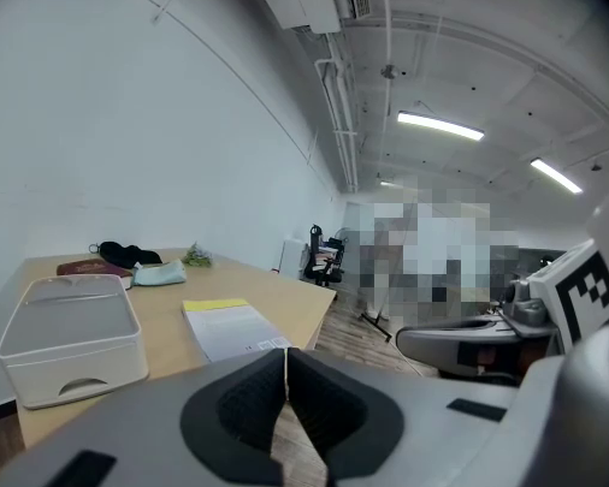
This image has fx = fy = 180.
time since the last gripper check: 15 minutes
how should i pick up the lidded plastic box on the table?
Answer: hold it level by both sides
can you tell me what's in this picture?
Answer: a robot gripper is facing a wooden table with a pale plastic box, a white and yellow pad or stack of paper, some small fabric-looking items and a bit of greenery, with an office chair and ceiling lights in the room behind.
i need the depth for point (x=128, y=289)
Answer: 14.6 in
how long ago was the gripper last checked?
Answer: 15 minutes ago
Looking at this photo, what's the depth of the point near (x=230, y=328)?
Answer: 13.6 in
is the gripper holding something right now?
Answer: no, there's nothing between its fingers.
